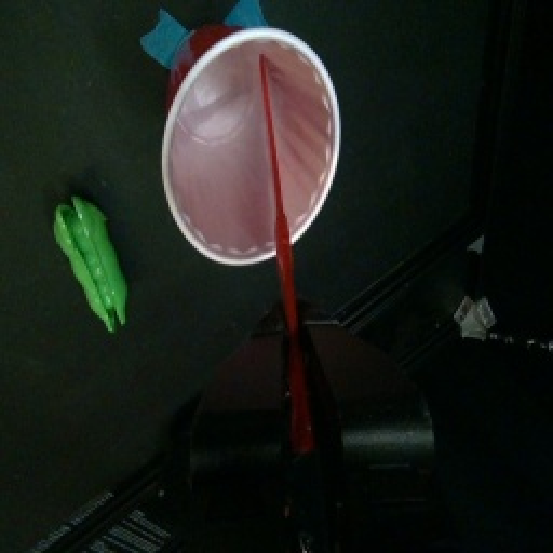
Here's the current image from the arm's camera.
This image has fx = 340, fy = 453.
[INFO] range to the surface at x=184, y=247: 31.6 centimeters
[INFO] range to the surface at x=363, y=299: 46.0 centimeters
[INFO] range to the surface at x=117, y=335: 32.9 centimeters
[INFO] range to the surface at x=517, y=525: 44.1 centimeters
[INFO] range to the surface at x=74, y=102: 23.0 centimeters
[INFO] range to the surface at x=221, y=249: 21.2 centimeters
